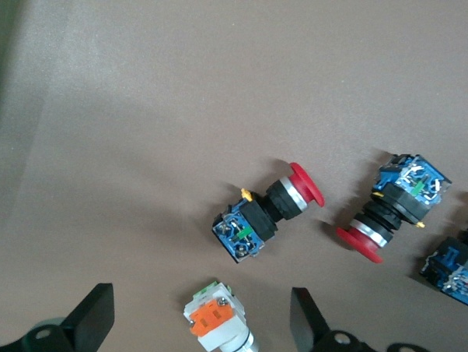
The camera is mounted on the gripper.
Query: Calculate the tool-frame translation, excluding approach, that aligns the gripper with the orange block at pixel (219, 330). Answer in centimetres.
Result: It's 0.9 centimetres right and 4.7 centimetres down in the gripper's frame.
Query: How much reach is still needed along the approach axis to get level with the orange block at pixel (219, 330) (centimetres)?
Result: Close to 5.6 centimetres.
